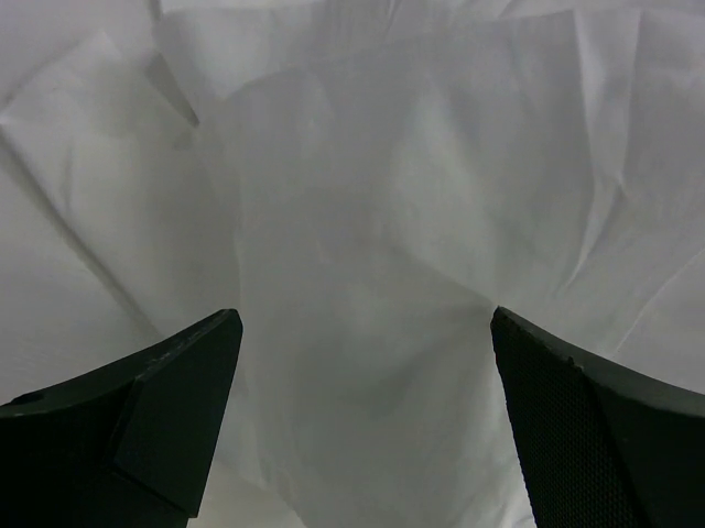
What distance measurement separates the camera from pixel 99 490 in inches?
2.89

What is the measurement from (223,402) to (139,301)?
5.69 inches

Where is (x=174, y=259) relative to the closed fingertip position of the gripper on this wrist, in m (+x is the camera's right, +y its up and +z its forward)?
(-0.115, 0.023, 0.118)

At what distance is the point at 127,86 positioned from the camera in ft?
0.890

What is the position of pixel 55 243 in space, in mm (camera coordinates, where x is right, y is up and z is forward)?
(-164, 11, 230)

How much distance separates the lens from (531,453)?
11.3 cm

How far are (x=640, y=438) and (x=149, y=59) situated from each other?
0.328 m

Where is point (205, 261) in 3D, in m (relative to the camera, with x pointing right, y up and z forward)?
(-0.099, 0.002, 0.278)

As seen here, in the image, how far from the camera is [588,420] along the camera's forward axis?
0.083 meters

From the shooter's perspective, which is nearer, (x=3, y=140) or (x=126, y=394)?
(x=126, y=394)

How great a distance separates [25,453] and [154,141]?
0.840 ft

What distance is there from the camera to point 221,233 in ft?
0.947

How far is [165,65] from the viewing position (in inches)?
11.43

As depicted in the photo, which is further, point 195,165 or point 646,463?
point 195,165

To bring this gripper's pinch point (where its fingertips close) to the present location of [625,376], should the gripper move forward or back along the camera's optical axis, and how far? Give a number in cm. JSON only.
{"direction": "back", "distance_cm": 6.1}

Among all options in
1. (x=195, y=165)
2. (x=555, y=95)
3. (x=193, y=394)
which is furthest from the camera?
(x=195, y=165)

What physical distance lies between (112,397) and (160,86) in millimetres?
267

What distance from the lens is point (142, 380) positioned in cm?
8.7

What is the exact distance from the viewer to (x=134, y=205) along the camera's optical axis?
0.260 metres

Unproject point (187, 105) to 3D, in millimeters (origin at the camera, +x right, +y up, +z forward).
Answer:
(-117, 110, 294)

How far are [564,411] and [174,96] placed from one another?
29.7cm

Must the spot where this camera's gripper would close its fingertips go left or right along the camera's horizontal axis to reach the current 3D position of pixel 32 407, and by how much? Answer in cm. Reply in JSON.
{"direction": "left", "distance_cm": 5.1}

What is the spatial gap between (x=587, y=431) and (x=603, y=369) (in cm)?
1.5

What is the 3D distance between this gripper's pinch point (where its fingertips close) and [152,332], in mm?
158

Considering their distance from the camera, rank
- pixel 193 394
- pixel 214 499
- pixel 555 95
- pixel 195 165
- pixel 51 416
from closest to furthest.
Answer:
pixel 51 416 < pixel 193 394 < pixel 214 499 < pixel 555 95 < pixel 195 165

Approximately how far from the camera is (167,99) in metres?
0.286
